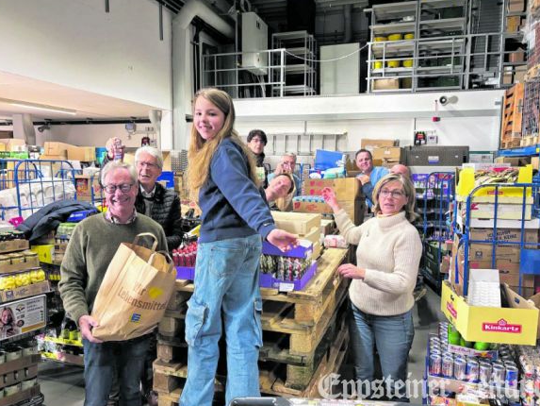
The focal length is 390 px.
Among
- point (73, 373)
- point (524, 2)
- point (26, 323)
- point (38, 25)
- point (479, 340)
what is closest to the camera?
point (479, 340)

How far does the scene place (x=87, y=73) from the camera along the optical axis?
6701 mm

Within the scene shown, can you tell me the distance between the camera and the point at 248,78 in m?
11.2

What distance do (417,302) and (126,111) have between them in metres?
7.72

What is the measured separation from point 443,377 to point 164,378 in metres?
1.59

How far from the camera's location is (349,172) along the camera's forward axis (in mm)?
7128

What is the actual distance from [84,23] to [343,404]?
24.2ft

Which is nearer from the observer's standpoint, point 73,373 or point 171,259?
point 171,259

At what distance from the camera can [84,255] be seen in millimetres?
2042

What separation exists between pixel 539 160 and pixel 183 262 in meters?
5.02

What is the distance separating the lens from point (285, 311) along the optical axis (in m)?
2.46

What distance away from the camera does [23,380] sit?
250cm

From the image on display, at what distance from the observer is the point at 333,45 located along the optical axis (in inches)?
427

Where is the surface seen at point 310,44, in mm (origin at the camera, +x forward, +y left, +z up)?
(11025, -1138, 4435)

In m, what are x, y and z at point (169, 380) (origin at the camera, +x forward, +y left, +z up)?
(2.31, 0.59, -1.04)

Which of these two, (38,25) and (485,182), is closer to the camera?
(485,182)

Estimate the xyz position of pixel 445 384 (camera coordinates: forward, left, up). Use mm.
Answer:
(2124, -956, -989)

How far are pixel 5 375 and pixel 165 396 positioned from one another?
1.02 metres

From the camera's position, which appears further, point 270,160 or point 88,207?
point 270,160

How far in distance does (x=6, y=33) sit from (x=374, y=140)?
6.64 metres

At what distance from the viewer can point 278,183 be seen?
2340mm

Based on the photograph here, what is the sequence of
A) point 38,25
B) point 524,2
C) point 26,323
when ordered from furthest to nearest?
point 524,2
point 38,25
point 26,323

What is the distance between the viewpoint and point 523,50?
8146mm
